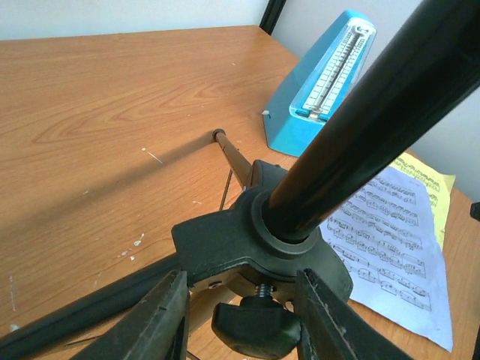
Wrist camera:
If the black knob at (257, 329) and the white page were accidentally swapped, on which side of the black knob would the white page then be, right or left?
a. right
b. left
b.
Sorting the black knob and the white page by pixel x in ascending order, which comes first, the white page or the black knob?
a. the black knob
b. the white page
a.
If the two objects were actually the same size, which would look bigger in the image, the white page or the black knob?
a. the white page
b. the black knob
b.
